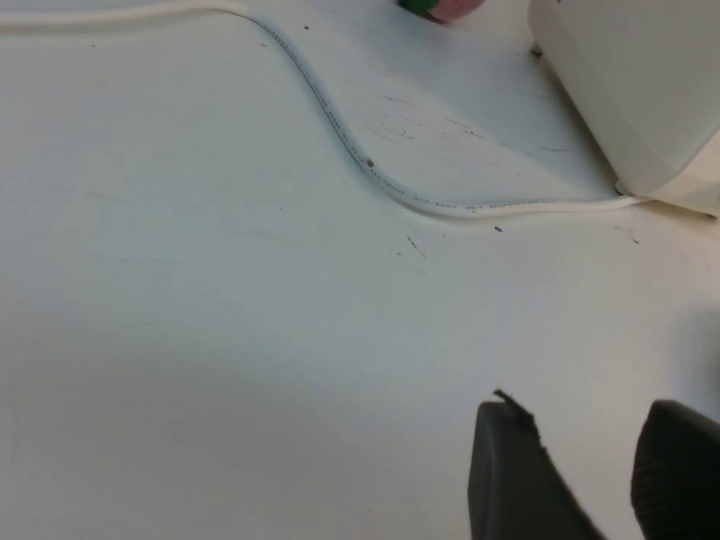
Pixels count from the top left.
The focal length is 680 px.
camera-to-spot at pixel (594,359) distance: 12.6 inches
the spot at pixel (32,500) depth estimate: 7.0 inches
distance camera to the spot at pixel (685,199): 16.6 inches
the spot at pixel (567,282) distance to camera: 14.0 inches
the spot at pixel (613,212) z-depth: 16.8 inches
depth to the spot at pixel (244,305): 10.0 inches
